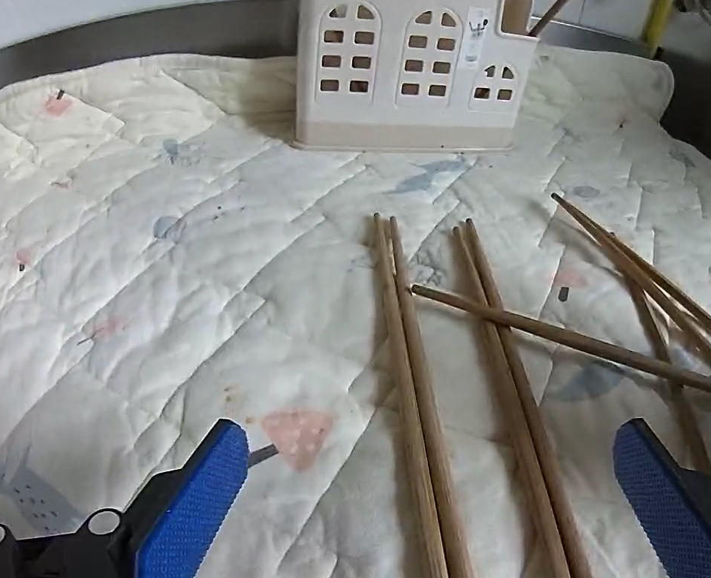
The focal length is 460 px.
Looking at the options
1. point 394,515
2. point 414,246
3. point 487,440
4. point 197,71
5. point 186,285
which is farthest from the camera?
point 197,71

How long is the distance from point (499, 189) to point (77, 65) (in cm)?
38.1

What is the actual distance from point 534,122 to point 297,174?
0.276 meters

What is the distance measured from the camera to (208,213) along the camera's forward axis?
0.279 meters

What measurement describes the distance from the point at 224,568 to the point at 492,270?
199 mm

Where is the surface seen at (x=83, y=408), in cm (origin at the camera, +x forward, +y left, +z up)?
(17.0, 11.9, -4.9)

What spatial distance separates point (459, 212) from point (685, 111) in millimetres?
515

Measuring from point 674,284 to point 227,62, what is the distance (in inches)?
14.74

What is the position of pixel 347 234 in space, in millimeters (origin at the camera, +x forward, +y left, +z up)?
(268, 5, 31)

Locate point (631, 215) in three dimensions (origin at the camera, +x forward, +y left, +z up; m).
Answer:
(0.311, -0.213, 0.059)

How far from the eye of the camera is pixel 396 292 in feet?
0.745

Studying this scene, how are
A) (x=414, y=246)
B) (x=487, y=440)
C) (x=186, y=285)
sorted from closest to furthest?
(x=487, y=440)
(x=186, y=285)
(x=414, y=246)

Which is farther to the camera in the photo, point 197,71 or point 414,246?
point 197,71

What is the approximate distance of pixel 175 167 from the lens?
0.324m

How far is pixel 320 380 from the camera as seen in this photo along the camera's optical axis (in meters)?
0.189

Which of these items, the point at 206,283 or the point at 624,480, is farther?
the point at 206,283

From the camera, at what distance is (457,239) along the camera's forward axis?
0.877 ft

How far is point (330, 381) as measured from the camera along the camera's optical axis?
18.9 cm

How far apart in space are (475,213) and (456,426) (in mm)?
166

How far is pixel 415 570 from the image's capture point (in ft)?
0.429

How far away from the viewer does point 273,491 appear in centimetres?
15.1

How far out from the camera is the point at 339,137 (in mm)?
350

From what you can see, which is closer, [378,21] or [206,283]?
[206,283]
